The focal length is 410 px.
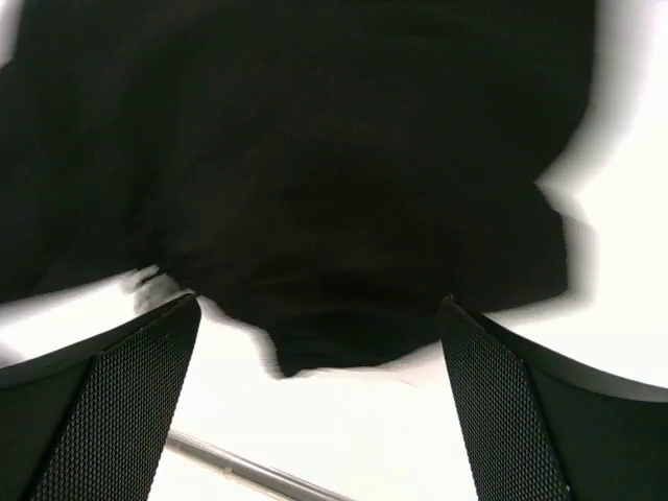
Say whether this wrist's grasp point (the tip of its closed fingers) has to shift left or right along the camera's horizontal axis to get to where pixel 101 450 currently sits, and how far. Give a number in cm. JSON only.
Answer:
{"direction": "left", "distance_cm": 4.5}

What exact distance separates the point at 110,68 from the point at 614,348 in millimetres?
420

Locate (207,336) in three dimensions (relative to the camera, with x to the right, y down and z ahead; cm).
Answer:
(-11.4, 7.1, 36.5)

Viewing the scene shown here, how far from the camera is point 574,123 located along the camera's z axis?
0.832 feet

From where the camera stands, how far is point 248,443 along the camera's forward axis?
1.323ft

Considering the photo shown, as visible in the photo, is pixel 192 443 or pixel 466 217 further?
pixel 192 443

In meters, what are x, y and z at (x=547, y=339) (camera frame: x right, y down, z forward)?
(0.165, 0.064, 0.313)

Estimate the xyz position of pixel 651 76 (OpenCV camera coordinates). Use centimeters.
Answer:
(19.0, -10.8, 24.2)

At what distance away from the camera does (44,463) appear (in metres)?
0.072

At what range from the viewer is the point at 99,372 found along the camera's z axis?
8.8 cm

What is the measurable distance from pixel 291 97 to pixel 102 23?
139 millimetres

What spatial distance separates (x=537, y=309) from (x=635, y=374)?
0.110 meters

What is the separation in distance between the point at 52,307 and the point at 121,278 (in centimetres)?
9.2

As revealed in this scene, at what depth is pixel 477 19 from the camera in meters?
0.236

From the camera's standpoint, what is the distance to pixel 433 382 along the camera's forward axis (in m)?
0.344

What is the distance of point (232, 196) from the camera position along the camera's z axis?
29.5 cm

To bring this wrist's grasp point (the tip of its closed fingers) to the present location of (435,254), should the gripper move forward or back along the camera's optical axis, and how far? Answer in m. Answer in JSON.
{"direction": "forward", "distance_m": 0.132}

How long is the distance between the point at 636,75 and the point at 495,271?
143 mm

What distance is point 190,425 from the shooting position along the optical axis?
15.99 inches

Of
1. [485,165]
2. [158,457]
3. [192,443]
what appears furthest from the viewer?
[192,443]

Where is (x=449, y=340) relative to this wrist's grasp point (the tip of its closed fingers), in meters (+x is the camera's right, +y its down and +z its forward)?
(0.045, 0.012, -0.012)

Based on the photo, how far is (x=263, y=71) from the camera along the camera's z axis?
0.264 meters

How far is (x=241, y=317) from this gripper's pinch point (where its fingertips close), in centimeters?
19.1

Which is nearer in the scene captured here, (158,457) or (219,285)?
(158,457)

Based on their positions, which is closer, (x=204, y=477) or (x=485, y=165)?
(x=485, y=165)

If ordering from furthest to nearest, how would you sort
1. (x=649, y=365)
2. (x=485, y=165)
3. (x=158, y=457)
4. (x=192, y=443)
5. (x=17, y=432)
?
(x=192, y=443) → (x=649, y=365) → (x=485, y=165) → (x=158, y=457) → (x=17, y=432)

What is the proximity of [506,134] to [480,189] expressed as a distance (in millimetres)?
37
